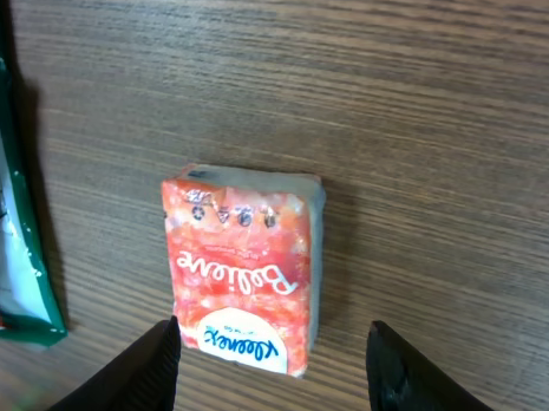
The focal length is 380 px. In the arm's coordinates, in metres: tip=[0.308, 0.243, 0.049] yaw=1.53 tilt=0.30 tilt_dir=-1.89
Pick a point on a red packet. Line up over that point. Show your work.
Red packet: pixel (243, 213)
Going straight down, the gripper lands at: (302, 272)
Offset right in the picture ≈ -0.019 m
Offset up in the picture ≈ 0.019 m
Picture right, in the arm's axes = (cos(yaw), sin(yaw)) = (cos(1.53), sin(1.53)) = (0.041, 0.999)
Picture up, in the arm's axes = (-sin(yaw), cos(yaw)) = (-0.999, 0.041)
Move = offset right · picture right + offset up · picture up = -0.019 · (0.041, 0.999) + 0.019 · (-0.999, 0.041) = (-0.020, -0.018) m
Target = tip + move = (0.308, 0.243) + (-0.020, -0.018) = (0.288, 0.225) m
Length of the move = √((-0.020)² + (-0.018)²) = 0.027 m
Lined up before the move (within 0.02 m)? 0.027 ≥ 0.02, so no
